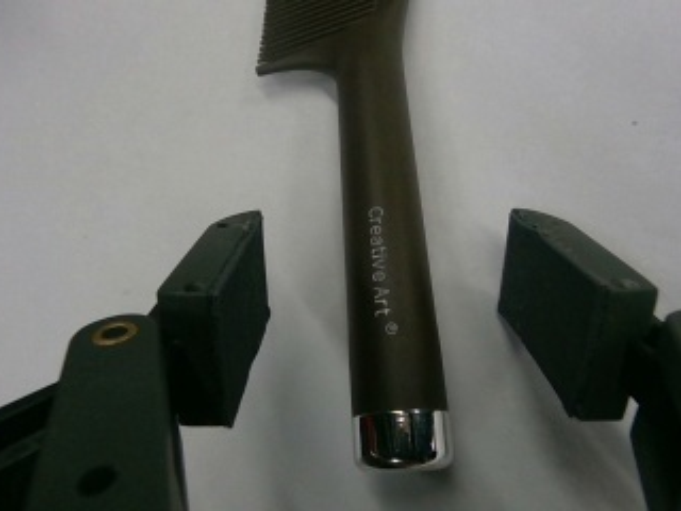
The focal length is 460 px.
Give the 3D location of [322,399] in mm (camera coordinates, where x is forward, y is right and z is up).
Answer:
(108, -4, -33)

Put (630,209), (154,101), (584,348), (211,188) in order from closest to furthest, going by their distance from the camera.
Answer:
(584,348) → (630,209) → (211,188) → (154,101)

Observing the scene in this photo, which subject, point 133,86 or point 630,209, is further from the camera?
point 133,86

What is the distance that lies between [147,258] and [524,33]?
126 mm

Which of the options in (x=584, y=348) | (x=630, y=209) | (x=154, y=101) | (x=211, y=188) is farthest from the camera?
(x=154, y=101)

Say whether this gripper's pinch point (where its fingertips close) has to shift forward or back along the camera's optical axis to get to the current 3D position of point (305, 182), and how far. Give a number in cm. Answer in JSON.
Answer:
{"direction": "forward", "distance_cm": 1.9}

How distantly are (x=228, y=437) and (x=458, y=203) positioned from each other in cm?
8.0

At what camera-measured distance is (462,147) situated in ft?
0.40

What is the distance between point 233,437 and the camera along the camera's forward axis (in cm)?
11.1

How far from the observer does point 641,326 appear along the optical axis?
0.07 metres

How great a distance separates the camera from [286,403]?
110 mm

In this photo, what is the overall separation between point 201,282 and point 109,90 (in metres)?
0.13

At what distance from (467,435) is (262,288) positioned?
53 mm

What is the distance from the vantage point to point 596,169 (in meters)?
0.11

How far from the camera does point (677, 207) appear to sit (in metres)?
0.10

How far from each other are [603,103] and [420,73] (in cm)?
4.9

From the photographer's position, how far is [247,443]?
0.11 m

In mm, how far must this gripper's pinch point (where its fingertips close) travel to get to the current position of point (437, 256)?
13

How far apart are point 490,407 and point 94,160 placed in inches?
5.72

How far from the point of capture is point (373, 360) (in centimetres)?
8.7

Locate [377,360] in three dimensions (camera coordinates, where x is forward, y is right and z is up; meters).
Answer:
(0.087, 0.007, -0.020)

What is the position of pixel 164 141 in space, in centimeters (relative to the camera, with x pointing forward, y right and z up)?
(15.2, -5.7, 3.7)

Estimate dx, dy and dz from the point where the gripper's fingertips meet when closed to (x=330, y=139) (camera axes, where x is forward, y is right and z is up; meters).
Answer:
(0.021, -0.014, 0.040)

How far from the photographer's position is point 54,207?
0.15 m

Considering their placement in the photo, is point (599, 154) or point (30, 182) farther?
point (30, 182)

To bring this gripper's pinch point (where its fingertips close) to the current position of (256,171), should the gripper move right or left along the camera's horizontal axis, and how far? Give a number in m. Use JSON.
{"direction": "left", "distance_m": 0.036}

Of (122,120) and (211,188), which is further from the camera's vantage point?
(122,120)
